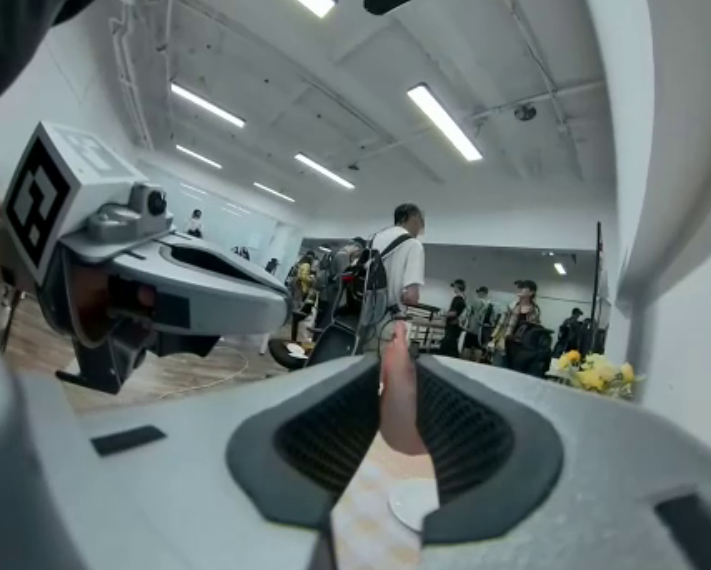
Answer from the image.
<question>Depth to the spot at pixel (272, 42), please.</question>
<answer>214.7 centimeters</answer>
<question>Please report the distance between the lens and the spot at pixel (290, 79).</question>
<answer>293.3 centimeters</answer>
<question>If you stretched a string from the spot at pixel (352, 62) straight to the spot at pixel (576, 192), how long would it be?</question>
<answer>328.3 centimeters</answer>
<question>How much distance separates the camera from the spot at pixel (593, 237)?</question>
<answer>217.3 centimeters</answer>
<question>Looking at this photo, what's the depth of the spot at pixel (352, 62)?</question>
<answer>218.3 centimeters</answer>
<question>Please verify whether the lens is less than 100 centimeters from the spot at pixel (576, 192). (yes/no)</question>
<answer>no</answer>
